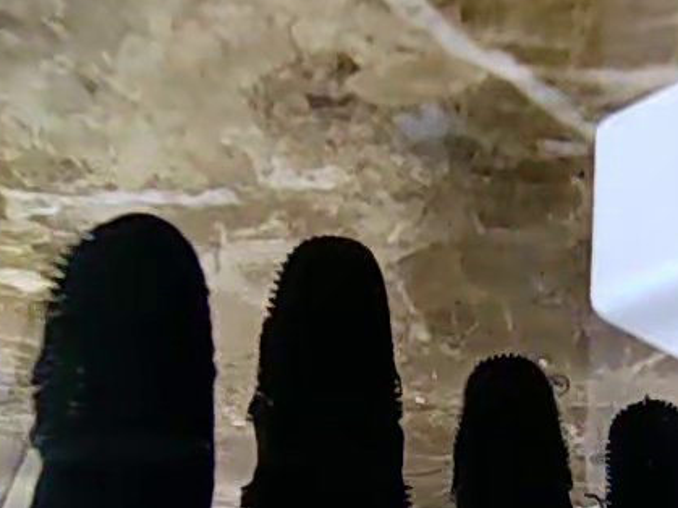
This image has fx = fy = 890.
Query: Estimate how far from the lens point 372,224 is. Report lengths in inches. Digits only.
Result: 6.5
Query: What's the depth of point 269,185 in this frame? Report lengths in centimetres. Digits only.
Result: 16.1
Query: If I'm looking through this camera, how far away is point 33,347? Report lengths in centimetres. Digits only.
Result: 25.6
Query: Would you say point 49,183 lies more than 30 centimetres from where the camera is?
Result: No.
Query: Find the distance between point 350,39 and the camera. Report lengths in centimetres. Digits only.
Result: 12.4
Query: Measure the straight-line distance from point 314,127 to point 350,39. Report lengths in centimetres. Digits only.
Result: 2.2
